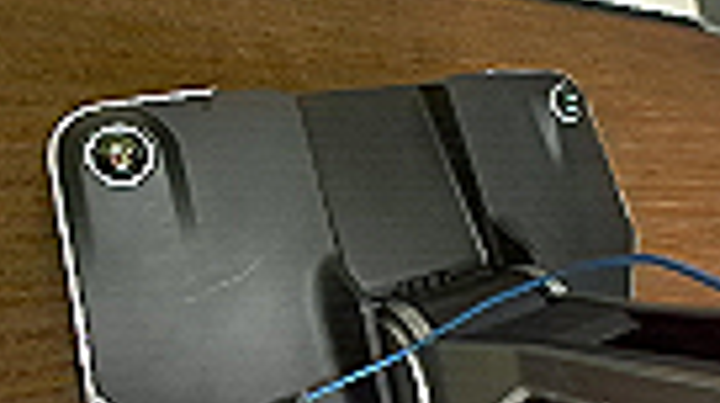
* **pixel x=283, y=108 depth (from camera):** 49.5 centimetres
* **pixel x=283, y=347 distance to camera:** 42.9 centimetres
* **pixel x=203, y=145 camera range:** 45.3 centimetres
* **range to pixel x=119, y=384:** 38.2 centimetres
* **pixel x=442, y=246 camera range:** 54.6 centimetres
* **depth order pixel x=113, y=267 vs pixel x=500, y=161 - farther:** pixel x=500, y=161
